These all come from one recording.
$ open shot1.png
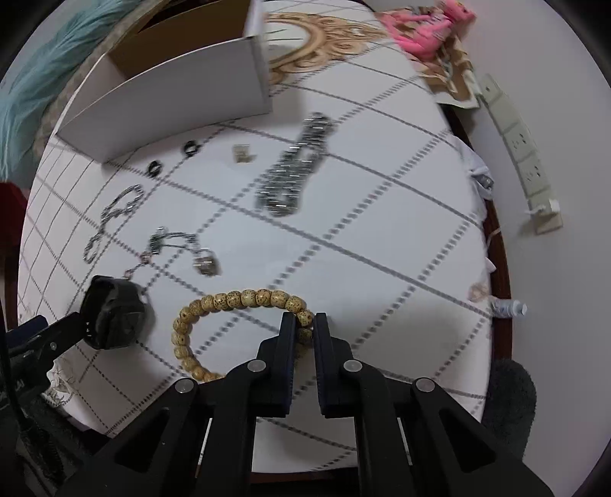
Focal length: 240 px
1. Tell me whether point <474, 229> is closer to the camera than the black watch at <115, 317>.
nope
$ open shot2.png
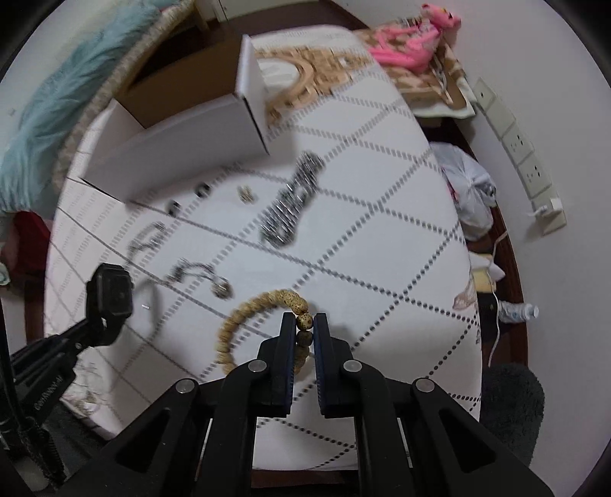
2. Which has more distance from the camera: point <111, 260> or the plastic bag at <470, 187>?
the plastic bag at <470, 187>
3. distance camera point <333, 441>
13.2 cm
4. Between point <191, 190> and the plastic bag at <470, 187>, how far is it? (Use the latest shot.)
55.1 cm
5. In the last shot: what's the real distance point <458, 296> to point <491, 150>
61.8 cm
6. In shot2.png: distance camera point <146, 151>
14.4 cm
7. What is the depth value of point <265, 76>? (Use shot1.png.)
12.2 cm
